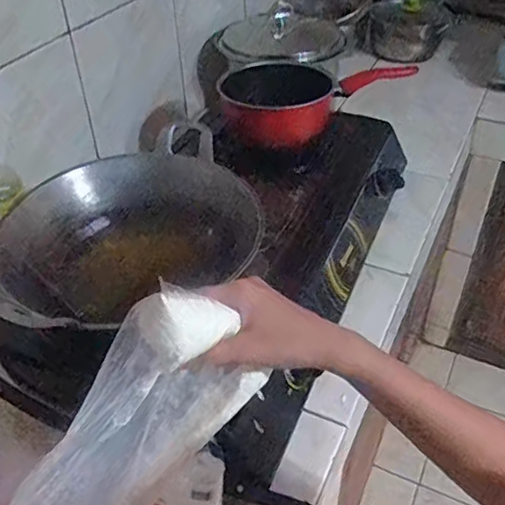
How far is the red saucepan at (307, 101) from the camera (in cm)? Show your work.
Edge pixels: (224, 73), (417, 73)
Real size ≈ 31.8 cm
Size in the image = 417 − 224 = 193 px
Focal length ≈ 570 px
Distance = focal length × real size / size in the image = 570 × 31.8 / 193 = 93.9 cm
